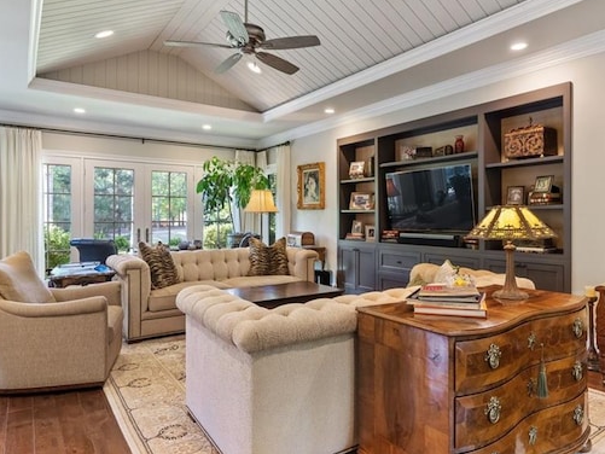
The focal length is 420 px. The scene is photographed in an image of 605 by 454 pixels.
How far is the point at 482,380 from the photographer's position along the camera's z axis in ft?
5.21

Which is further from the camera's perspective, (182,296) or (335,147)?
(335,147)

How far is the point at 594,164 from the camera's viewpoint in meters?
3.56

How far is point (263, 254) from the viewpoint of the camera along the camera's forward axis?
5298 millimetres

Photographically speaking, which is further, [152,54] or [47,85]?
[152,54]

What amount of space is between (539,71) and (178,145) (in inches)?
229

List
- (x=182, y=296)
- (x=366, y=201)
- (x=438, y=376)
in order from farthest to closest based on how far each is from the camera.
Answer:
(x=366, y=201)
(x=182, y=296)
(x=438, y=376)

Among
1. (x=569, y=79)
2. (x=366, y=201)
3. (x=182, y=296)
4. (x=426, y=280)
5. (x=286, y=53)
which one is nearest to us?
(x=182, y=296)

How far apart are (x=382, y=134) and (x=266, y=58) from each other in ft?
7.92

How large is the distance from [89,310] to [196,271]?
190cm

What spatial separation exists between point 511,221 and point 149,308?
11.3 feet

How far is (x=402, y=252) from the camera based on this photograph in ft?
17.5

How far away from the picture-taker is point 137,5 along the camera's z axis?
456 cm

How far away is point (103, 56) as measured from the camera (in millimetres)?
5683

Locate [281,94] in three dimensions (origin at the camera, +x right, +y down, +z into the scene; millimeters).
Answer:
(-295, -1934, 6209)

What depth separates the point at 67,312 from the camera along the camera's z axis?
3.01m

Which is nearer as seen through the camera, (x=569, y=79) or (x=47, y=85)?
(x=569, y=79)

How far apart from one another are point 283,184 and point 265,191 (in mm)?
1484

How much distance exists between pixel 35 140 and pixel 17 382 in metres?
4.54

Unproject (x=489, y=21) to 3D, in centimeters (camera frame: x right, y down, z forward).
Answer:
(159, -175, 354)

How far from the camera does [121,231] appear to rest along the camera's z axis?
7.14 m

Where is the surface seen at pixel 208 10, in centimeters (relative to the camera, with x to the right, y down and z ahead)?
(-108, -250, 494)

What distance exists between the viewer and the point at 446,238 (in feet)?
15.8
